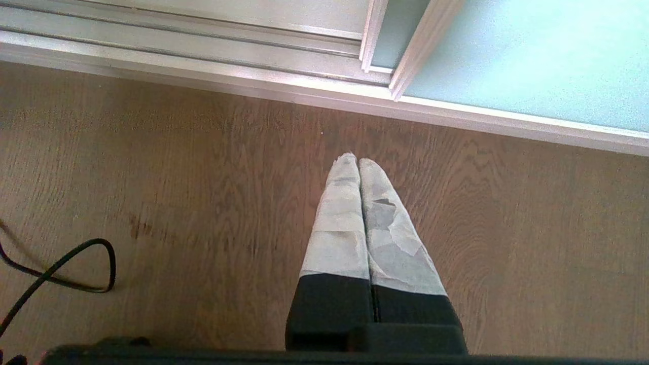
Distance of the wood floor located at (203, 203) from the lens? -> approximately 585mm
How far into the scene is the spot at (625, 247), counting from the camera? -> approximately 600mm
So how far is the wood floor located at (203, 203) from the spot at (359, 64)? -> approximately 363mm
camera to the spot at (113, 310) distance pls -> approximately 574mm
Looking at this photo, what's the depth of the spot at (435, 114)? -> approximately 557mm
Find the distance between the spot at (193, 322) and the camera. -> approximately 575mm
